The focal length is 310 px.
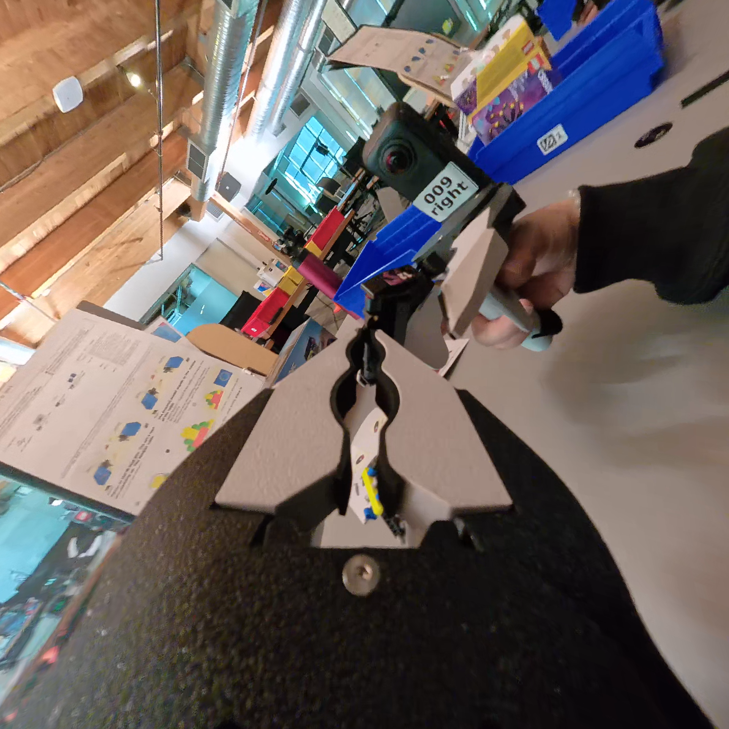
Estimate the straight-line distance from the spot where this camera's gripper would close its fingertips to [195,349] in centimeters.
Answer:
54.3

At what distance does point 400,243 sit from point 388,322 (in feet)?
2.169

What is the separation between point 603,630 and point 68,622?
6.750ft

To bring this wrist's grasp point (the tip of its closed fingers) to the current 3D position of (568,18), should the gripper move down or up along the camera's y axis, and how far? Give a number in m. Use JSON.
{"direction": "up", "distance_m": 1.073}

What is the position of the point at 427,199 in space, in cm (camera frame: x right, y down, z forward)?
(4.9, -12.7, 23.5)

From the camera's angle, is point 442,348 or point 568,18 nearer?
point 442,348

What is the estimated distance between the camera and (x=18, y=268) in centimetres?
401.2

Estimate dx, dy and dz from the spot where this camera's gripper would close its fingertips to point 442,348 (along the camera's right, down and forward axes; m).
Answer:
(0.055, 0.003, 0.065)

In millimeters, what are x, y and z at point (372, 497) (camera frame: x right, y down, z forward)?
(7, 121, 279)

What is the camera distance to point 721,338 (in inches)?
8.07

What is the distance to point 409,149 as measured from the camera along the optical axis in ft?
0.675

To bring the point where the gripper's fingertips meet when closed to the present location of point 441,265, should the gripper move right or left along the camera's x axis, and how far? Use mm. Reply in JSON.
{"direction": "right", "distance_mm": 55}

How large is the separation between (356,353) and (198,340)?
0.573 m

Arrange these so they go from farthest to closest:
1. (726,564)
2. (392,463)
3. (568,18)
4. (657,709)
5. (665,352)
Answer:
(568,18) > (665,352) > (726,564) > (392,463) > (657,709)

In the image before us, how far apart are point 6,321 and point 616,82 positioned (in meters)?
6.092

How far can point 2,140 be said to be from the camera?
9.341ft

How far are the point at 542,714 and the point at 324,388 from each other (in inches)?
3.04

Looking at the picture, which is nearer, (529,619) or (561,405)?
(529,619)

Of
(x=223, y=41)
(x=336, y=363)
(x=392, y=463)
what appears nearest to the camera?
(x=392, y=463)

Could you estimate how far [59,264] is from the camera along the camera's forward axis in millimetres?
4251

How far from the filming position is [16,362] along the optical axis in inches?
149.28

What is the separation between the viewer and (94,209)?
450.6cm

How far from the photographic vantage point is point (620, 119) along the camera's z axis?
18.61 inches

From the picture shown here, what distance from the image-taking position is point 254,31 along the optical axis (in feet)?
14.731

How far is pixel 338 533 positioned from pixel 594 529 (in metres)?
0.375

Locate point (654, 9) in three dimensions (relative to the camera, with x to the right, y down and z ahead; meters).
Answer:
(0.474, -0.582, 0.501)

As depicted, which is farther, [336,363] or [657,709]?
[336,363]
